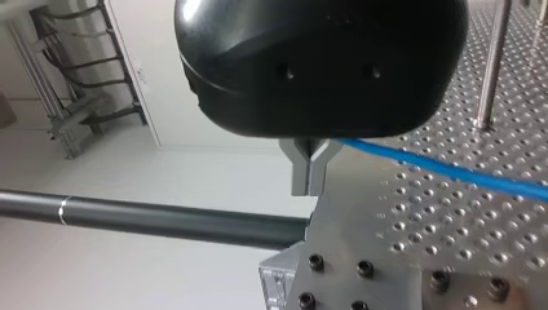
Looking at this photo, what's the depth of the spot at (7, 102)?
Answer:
about 7.3 ft
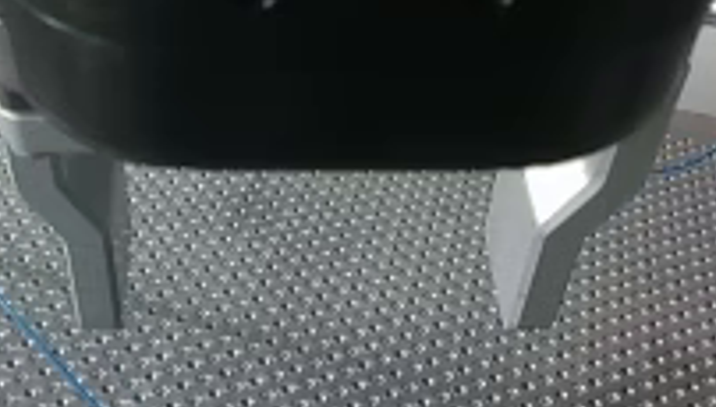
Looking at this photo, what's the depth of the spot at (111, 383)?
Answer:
about 2.0 ft
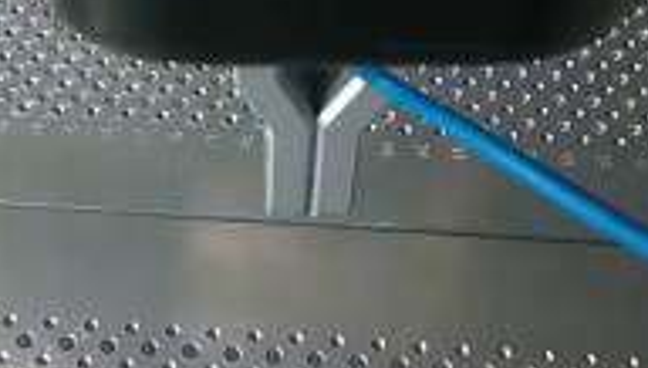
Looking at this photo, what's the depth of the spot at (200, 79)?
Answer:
about 2.0 ft
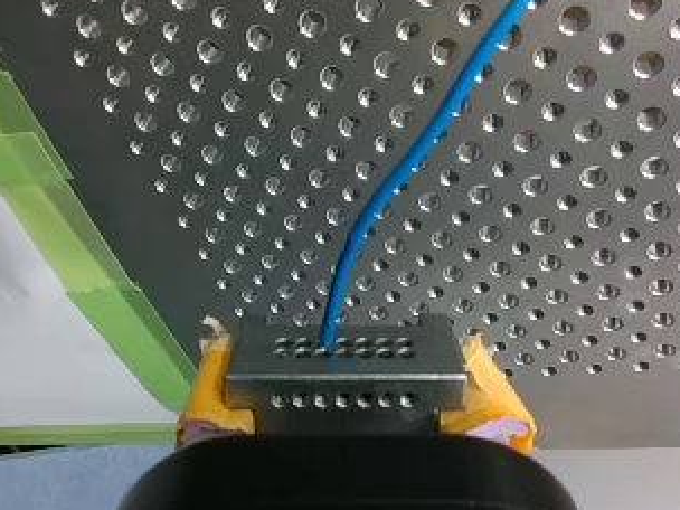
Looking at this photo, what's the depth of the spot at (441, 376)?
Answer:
about 0.4 ft
